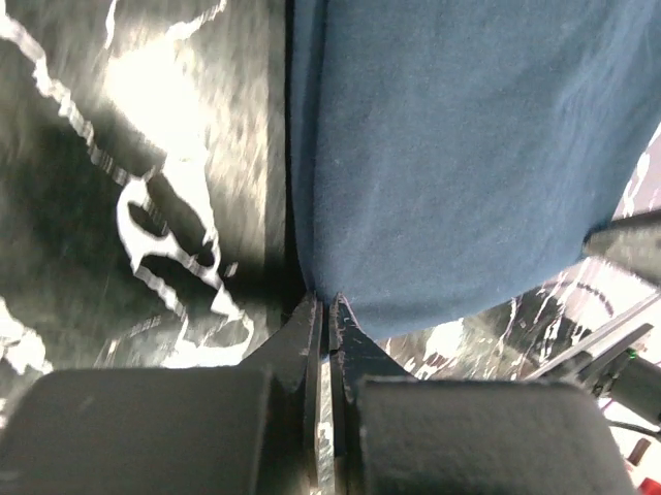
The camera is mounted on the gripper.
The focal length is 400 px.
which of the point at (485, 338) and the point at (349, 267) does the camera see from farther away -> I think the point at (485, 338).
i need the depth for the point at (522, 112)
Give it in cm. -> The camera is 17.5 cm from the point at (522, 112).
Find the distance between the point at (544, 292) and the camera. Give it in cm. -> I'd say 28.5 cm.
